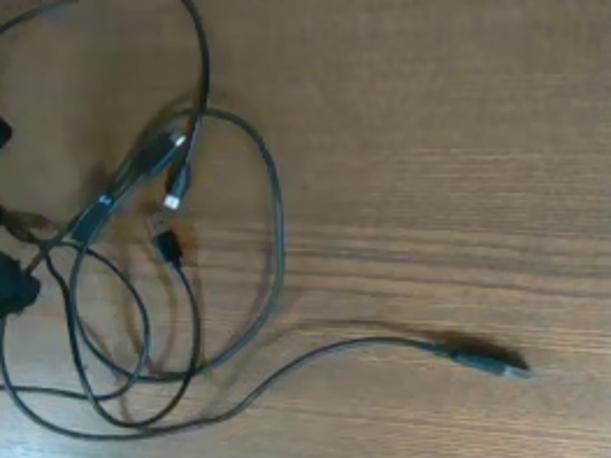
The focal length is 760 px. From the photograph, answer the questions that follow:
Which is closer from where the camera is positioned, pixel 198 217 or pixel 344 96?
pixel 344 96

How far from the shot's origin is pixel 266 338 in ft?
1.40

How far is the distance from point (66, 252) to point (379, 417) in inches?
8.61

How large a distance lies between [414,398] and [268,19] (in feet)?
0.73

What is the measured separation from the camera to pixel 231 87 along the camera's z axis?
431mm

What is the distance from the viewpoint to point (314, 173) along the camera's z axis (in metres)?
0.42

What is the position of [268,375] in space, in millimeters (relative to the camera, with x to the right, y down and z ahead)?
(-21, 84, 427)

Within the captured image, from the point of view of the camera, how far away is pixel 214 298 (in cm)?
43.7

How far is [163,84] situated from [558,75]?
0.22 metres

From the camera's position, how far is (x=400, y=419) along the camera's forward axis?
1.323 feet

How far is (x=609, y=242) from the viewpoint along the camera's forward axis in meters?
0.37

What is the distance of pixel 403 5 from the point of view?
399 mm

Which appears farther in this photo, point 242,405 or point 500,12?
point 242,405

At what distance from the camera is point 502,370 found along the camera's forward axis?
1.261 feet

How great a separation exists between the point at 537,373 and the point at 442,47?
0.17 meters

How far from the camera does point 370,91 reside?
1.329 ft

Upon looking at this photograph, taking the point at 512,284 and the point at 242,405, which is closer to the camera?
the point at 512,284

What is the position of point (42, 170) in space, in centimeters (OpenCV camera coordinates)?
(-16.5, -3.6, 47.4)

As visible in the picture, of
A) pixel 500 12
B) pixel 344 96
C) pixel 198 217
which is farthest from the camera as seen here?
pixel 198 217

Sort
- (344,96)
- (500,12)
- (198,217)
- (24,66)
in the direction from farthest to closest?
(24,66) > (198,217) > (344,96) > (500,12)

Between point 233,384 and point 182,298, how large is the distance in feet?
0.19

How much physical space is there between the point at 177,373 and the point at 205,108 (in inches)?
6.16

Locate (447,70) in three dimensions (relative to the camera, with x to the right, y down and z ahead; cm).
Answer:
(7.2, -8.1, 39.2)
